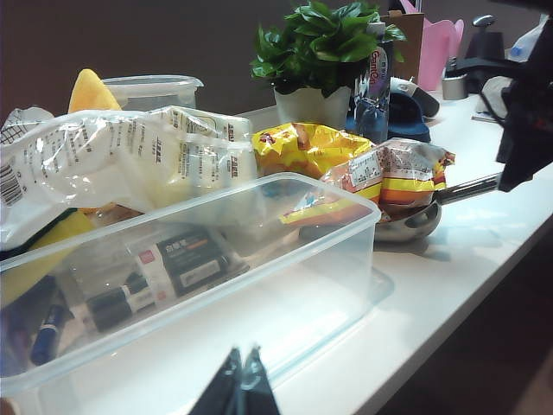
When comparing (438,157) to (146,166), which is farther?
(438,157)

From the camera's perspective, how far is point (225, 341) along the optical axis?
33.5cm

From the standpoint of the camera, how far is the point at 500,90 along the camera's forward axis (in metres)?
0.389

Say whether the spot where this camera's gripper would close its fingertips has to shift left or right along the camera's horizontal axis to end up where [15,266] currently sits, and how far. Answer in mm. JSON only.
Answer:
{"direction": "left", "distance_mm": 184}

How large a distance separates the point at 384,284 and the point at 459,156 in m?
0.438

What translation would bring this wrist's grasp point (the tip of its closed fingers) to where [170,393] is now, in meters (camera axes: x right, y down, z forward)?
(-0.074, 0.099, 0.196)

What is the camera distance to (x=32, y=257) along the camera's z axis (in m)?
0.293

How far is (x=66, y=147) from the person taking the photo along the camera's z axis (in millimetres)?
328

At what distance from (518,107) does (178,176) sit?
0.320 m

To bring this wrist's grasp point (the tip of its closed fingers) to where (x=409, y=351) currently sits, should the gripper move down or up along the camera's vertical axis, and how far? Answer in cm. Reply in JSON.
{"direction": "down", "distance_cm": 7.6}

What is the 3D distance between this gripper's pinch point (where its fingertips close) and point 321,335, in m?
0.252

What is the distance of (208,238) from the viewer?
0.393 meters

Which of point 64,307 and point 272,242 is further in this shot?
point 272,242

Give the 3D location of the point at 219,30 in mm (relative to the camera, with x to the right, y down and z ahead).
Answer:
(-139, -388, 860)

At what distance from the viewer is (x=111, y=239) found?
1.090 ft

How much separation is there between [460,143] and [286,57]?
0.396 metres

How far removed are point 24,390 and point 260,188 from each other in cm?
25.3

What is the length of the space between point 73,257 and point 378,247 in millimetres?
313

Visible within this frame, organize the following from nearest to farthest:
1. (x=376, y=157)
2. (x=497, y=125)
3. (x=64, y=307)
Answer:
(x=64, y=307) < (x=376, y=157) < (x=497, y=125)

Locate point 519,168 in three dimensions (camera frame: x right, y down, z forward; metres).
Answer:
(0.227, -0.039, 0.380)

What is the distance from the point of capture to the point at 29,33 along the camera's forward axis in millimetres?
626

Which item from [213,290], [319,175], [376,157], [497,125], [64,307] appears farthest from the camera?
[497,125]

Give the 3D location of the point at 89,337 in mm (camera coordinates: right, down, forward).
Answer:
(-169, 112, 344)

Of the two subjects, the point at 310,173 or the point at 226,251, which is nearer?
the point at 226,251

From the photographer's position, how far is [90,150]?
12.99 inches

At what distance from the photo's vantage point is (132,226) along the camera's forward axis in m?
0.334

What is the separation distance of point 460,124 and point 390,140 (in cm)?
60.2
